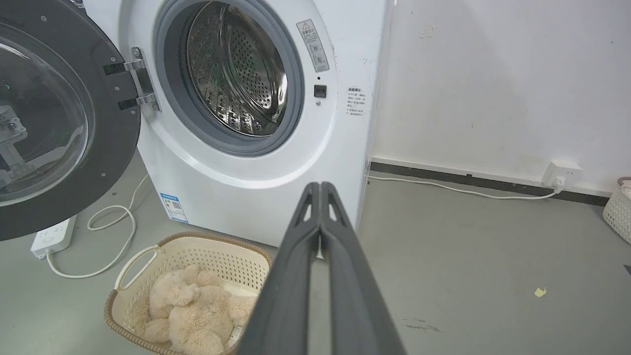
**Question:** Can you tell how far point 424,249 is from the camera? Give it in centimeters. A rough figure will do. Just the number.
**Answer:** 74

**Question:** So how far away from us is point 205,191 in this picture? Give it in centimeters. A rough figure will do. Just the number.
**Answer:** 66

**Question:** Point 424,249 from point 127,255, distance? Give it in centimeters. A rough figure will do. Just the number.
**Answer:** 90

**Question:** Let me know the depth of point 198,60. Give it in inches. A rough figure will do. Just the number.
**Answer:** 24

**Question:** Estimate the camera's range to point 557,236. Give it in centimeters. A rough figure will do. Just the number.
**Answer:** 75

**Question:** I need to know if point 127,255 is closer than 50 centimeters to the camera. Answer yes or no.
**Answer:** no

